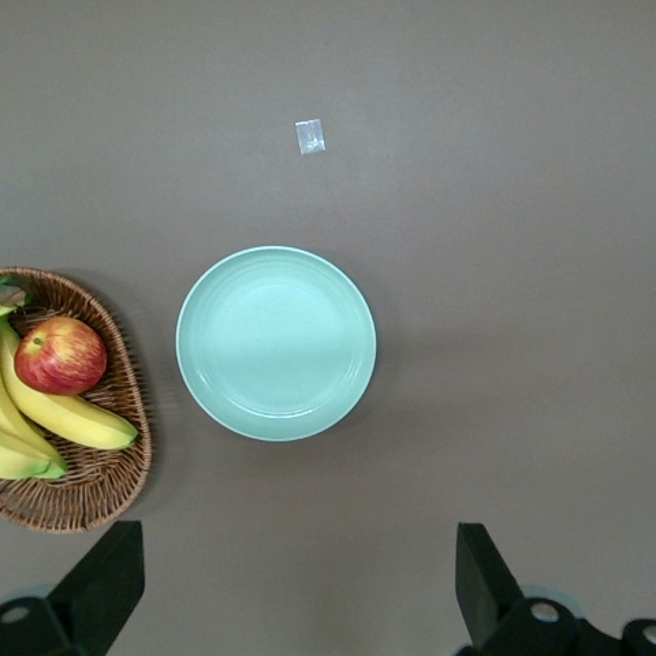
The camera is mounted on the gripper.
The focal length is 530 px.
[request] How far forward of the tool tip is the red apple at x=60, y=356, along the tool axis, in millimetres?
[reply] About 315 millimetres.
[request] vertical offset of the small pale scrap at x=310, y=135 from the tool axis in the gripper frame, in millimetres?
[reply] Up: 223 millimetres.
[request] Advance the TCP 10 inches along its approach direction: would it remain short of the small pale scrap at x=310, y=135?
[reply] Yes.
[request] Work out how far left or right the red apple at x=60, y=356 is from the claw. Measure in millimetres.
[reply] Left: 239 millimetres.
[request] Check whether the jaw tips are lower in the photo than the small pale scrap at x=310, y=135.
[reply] Yes.
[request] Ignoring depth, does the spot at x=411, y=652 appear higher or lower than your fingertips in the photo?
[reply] Lower.
